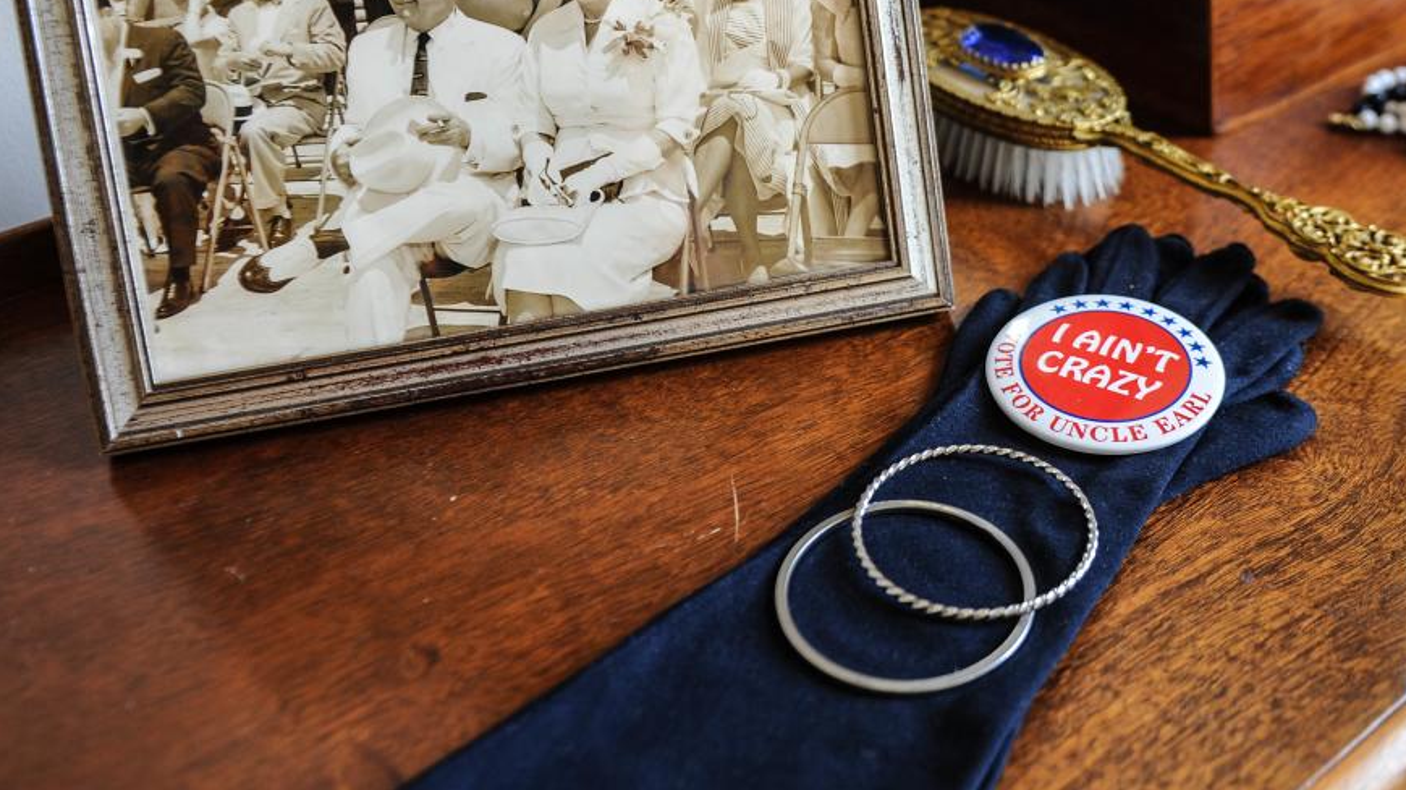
Exceeds 10 centimetres in width: the silver bangle bracelet near column 882, row 679?
1) No
2) Yes
1)
Which lies at the greater depth: the silver bangle bracelet near column 882, row 679 or the framed photograph near column 468, row 25?
1) the silver bangle bracelet
2) the framed photograph
2)
length the round pin badge please
1) 7.1 centimetres
2) 12.7 centimetres
1)
Which one's further back, the round pin badge or the twisted silver bracelet near column 960, row 609?
1) the twisted silver bracelet
2) the round pin badge
2)
Give an estimate of the overall length of the twisted silver bracelet near column 960, row 609.
1) 2.9 centimetres
2) 6.3 centimetres
2)
